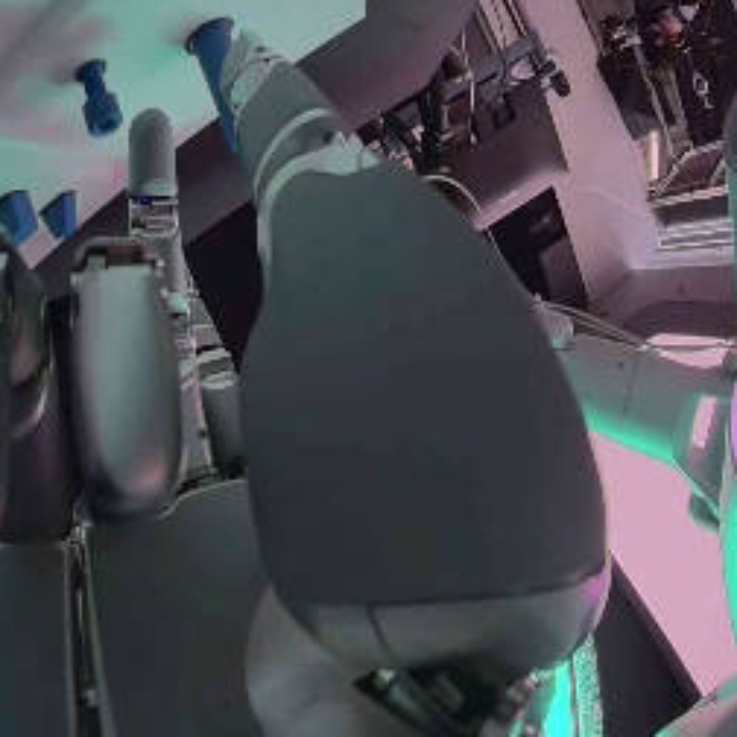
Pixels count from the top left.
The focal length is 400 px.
range to the surface at <209, 10> ... 4.3 in
the surface at <42, 241> z-depth ... 8.1 in
depth at the surface at <583, 364> ... 17.7 in
viewer distance to the surface at <405, 54> ... 13.9 in
extra camera distance the surface at <437, 51> compared to the surface at <54, 65> ... 13.3 in
camera range to the surface at <598, 141> ... 102.5 in
